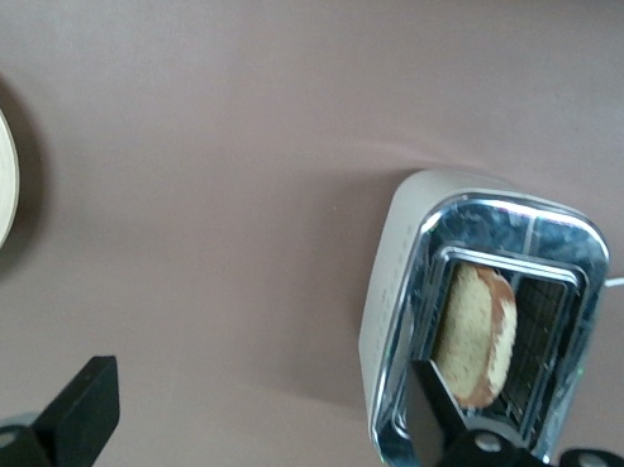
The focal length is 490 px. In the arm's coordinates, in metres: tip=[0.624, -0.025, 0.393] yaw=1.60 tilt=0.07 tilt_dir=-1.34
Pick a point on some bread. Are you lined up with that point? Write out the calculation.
Bread: at (471, 354)
Spot straight below the gripper: (309, 199)
Gap right in the picture ≈ 0.126 m
Gap up in the picture ≈ -0.086 m
Picture right, in the arm's axes = (cos(yaw), sin(yaw)) = (cos(1.60), sin(1.60)) = (-0.029, 1.000)
Picture up, in the arm's axes = (-sin(yaw), cos(yaw)) = (-1.000, -0.029)
Move = gap right · picture right + gap up · picture up = 0.126 · (-0.029, 1.000) + (-0.086) · (-1.000, -0.029) = (0.082, 0.128) m
New position = tip + move = (0.624, -0.025) + (0.082, 0.128) = (0.706, 0.103) m
Length of the move = √(0.082² + 0.128²) = 0.152 m
Lined up (within 0.02 m)? 0.152 ≥ 0.02, so no
